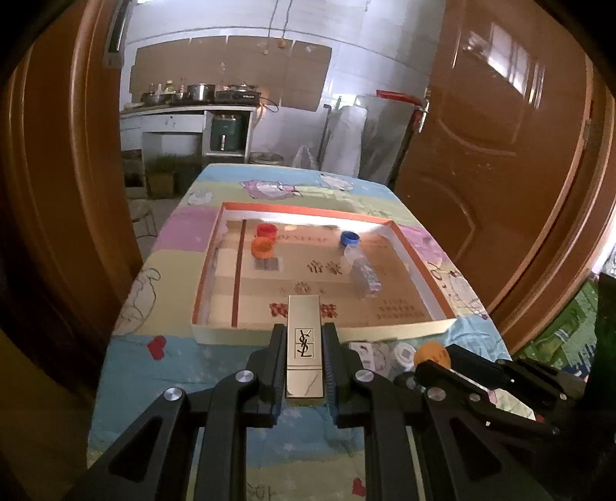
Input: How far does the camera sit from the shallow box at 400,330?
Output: 23.4 centimeters
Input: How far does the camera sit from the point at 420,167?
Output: 92.5 centimeters
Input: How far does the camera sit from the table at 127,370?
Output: 15.8 centimeters
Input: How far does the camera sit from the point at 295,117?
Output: 174.9 centimeters
